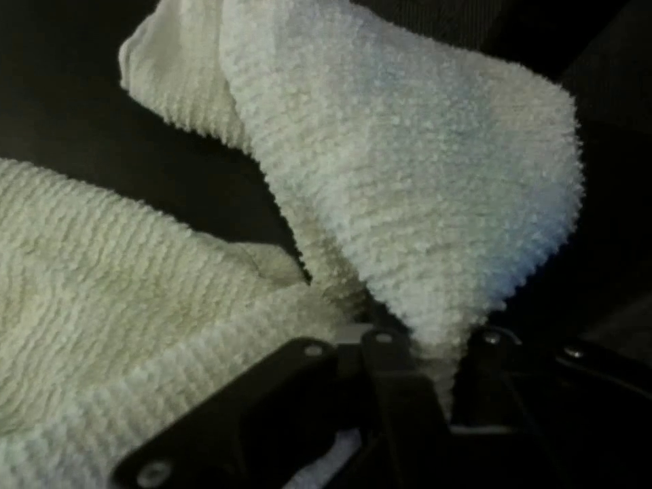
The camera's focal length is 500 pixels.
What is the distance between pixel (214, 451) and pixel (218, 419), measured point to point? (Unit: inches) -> 0.3
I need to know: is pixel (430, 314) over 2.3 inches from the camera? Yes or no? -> yes
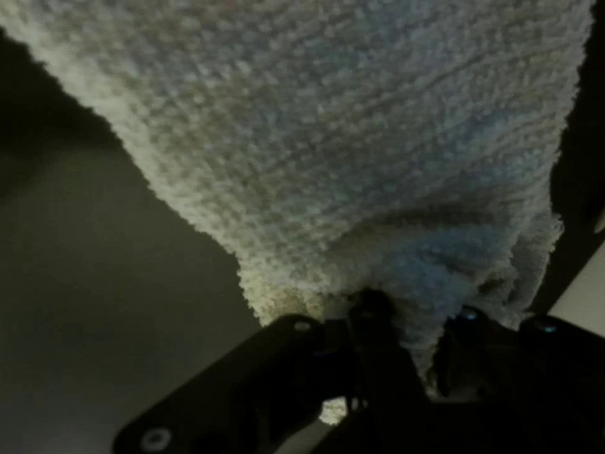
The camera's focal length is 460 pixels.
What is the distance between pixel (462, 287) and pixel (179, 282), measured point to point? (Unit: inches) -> 4.2
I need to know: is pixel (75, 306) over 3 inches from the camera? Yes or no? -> yes
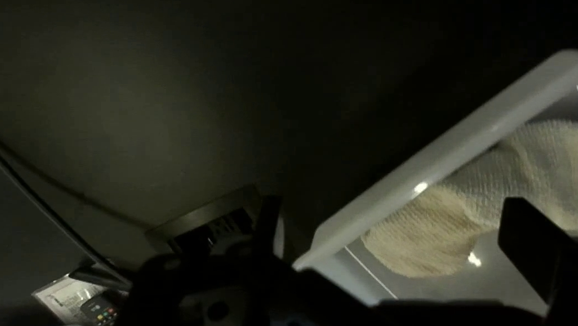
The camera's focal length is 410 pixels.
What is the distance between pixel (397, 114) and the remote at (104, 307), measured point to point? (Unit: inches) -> 18.7
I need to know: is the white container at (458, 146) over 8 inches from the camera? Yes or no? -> yes
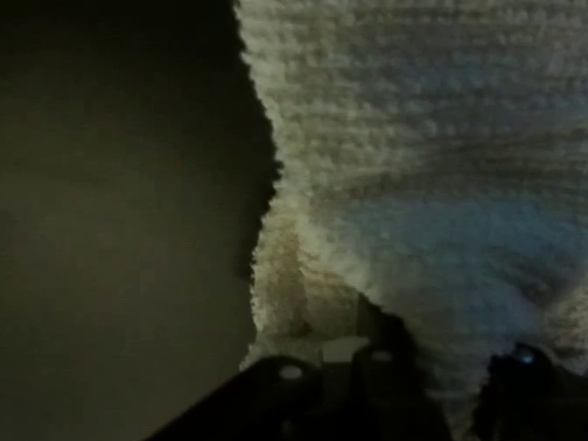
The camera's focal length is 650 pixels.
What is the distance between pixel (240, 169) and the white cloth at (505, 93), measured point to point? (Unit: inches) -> 2.8
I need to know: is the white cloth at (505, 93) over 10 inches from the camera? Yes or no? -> no
